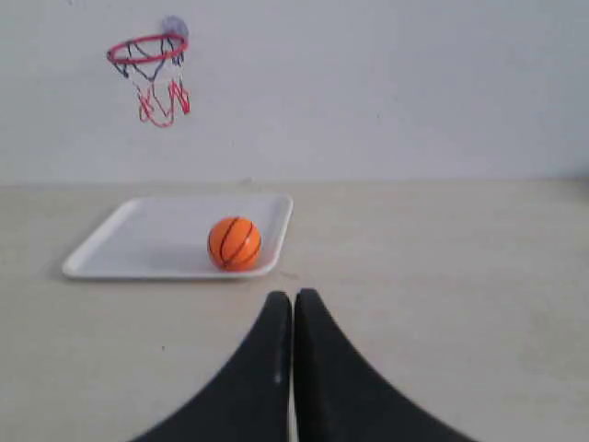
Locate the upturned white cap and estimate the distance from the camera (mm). I don't see an upturned white cap.
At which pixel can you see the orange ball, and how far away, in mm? [235, 243], 482 millimetres
